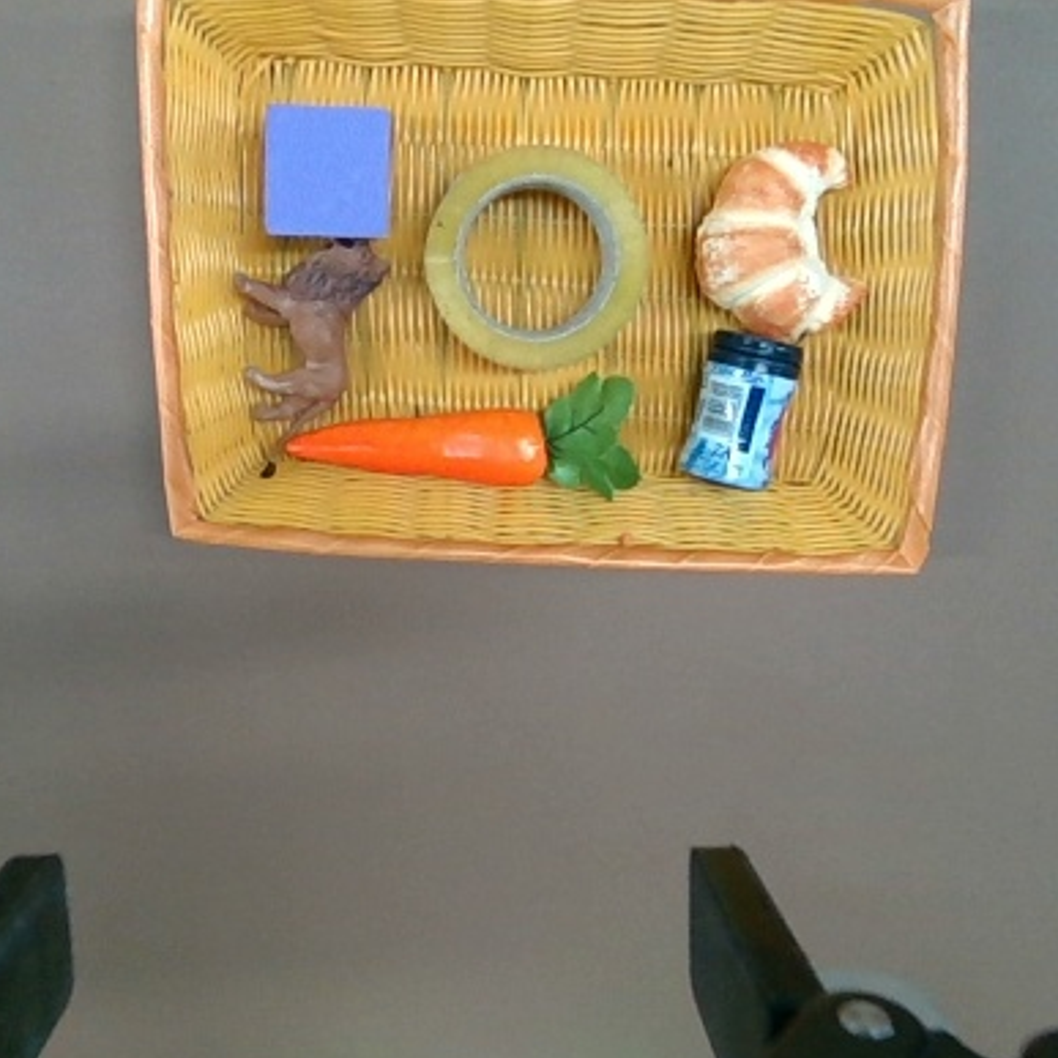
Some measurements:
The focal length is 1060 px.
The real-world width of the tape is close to 113 millimetres.
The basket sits 553 millimetres from the camera.
